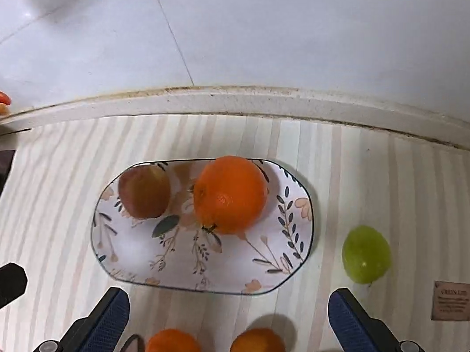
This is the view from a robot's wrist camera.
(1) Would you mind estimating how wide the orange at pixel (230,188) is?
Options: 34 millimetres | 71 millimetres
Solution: 71 millimetres
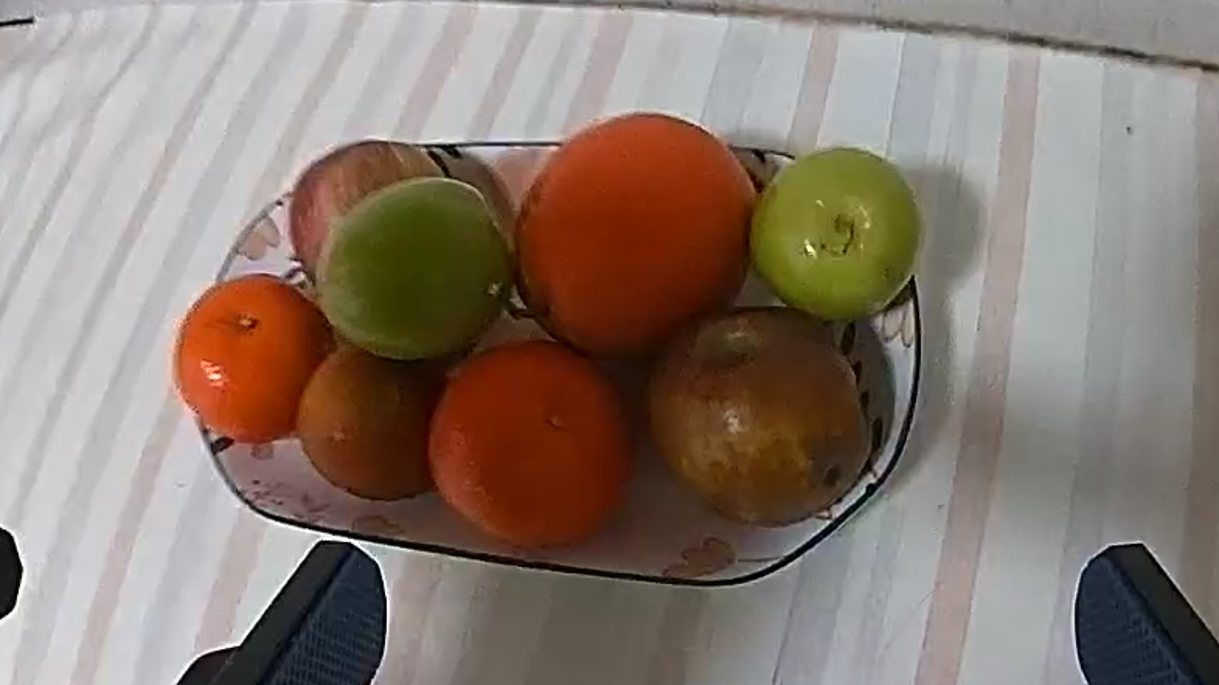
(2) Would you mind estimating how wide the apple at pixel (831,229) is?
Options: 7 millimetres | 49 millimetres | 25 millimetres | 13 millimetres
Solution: 49 millimetres
